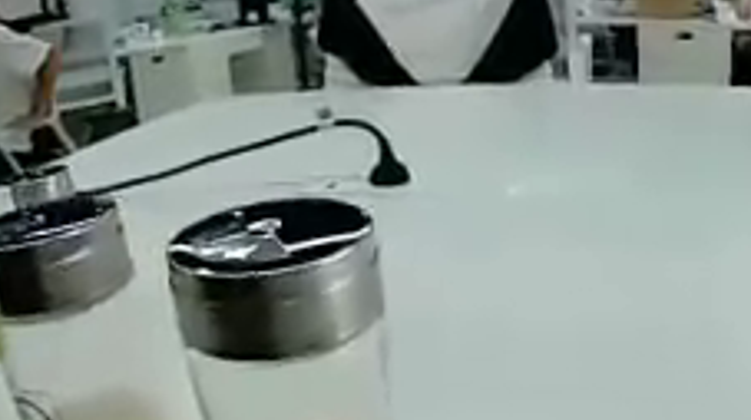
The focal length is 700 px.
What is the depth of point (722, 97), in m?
0.97
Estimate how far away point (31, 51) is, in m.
2.18
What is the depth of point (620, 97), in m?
0.98
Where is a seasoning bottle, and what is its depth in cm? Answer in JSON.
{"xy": [279, 299], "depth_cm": 15.3}
